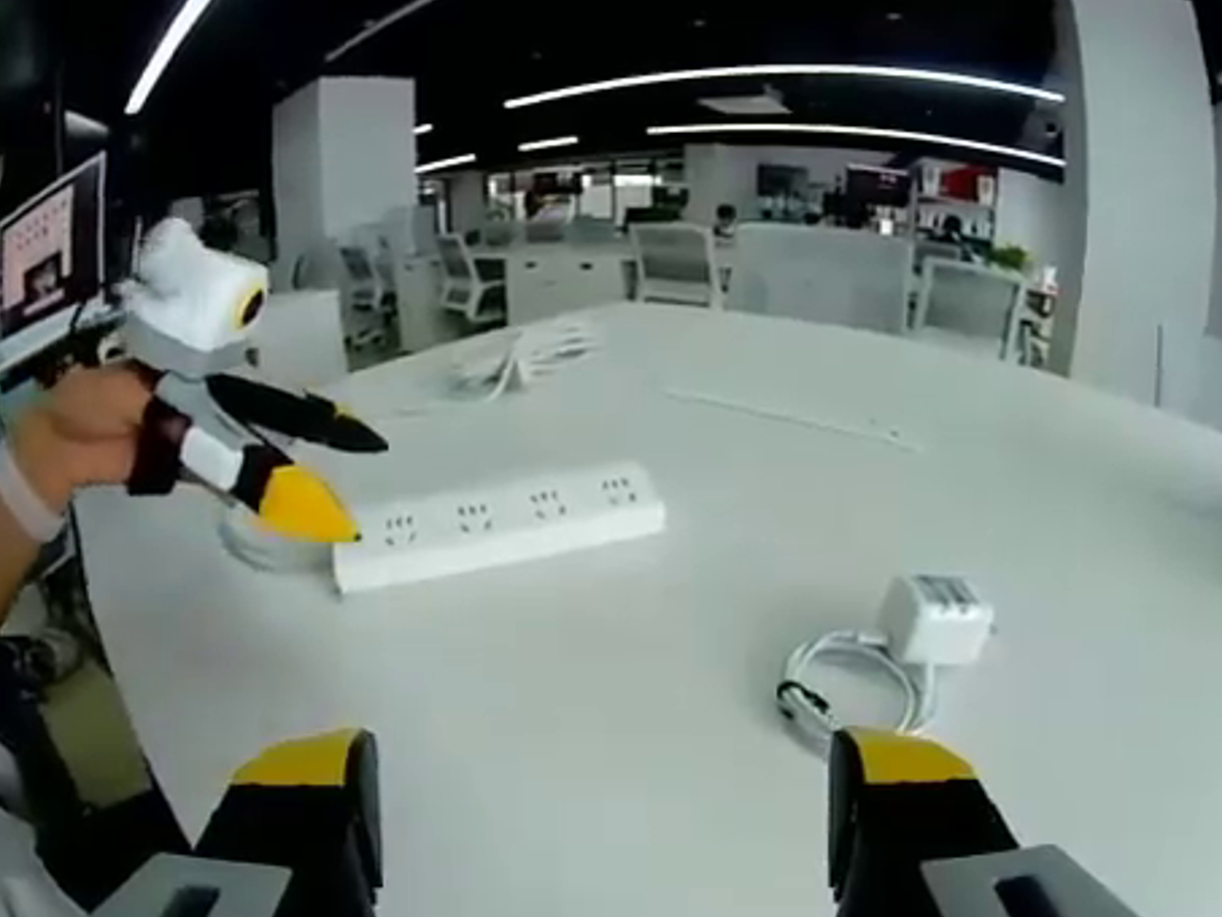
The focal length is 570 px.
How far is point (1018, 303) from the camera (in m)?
1.641
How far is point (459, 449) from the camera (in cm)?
50.0
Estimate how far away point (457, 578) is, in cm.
32.2
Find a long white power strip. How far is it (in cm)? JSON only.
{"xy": [457, 532], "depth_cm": 32.2}
